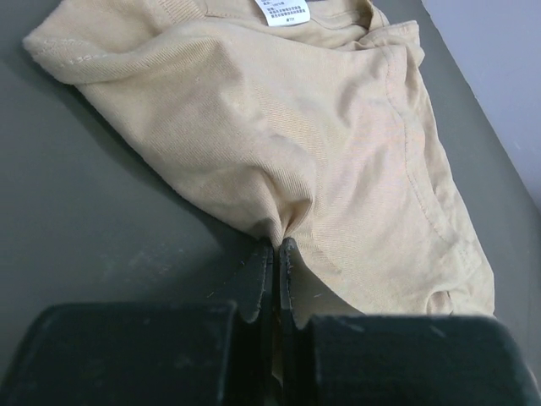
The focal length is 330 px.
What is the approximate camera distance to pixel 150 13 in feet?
0.432

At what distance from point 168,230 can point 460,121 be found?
358 mm

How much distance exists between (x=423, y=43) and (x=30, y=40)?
371mm

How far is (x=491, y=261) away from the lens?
0.311 metres

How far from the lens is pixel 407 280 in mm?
202

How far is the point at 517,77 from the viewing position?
41.5 centimetres

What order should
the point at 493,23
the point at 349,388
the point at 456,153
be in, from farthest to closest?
1. the point at 493,23
2. the point at 456,153
3. the point at 349,388

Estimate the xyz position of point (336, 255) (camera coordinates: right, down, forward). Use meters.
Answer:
(0.031, 0.026, 0.169)

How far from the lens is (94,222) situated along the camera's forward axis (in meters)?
0.108

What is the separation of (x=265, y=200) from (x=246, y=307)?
0.058 m

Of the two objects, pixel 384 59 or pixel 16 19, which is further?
pixel 384 59

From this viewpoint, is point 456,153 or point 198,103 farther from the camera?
point 456,153

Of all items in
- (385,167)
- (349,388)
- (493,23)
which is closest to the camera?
(349,388)

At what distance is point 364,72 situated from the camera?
0.757 feet

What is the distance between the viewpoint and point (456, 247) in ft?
0.802

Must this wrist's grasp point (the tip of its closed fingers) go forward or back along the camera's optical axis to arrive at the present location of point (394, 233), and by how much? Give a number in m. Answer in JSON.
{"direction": "forward", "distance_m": 0.058}

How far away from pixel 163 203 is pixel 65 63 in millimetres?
56

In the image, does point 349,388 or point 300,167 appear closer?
point 349,388

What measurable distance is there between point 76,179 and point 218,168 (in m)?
0.047

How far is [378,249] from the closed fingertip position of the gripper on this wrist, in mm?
74

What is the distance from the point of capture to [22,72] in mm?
106

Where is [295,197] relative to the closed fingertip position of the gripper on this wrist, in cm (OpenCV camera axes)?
(0.7, -2.2, -1.6)

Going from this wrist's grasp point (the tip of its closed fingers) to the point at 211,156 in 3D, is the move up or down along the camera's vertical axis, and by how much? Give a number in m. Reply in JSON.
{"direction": "up", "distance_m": 0.037}

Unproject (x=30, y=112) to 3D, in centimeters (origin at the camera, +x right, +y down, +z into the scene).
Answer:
(-7.8, -2.9, 10.4)

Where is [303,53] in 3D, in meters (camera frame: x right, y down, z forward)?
(0.017, -0.088, 0.193)

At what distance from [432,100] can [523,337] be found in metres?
0.245

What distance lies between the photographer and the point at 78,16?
0.387 ft
